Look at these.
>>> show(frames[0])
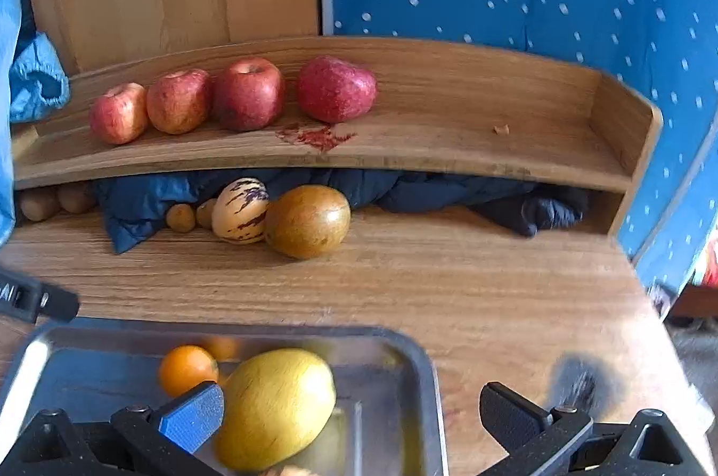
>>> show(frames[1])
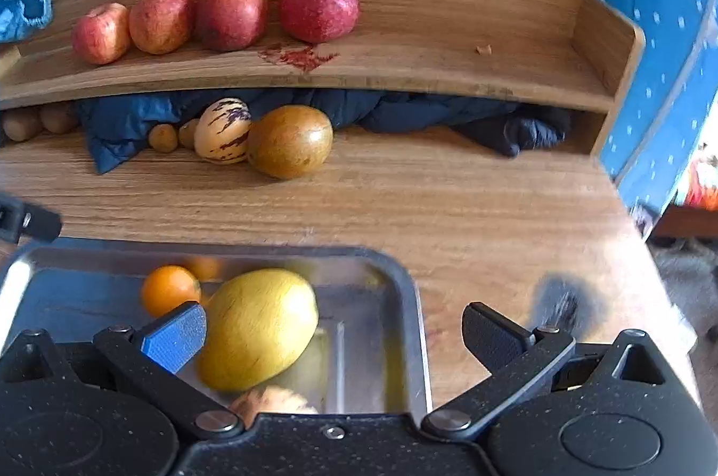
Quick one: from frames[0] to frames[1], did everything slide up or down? up
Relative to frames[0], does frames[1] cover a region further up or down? down
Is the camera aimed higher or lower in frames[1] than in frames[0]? lower
